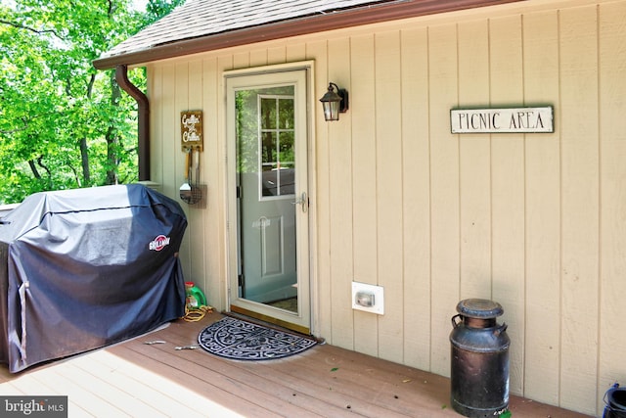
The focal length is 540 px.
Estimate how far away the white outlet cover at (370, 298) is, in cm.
375.9
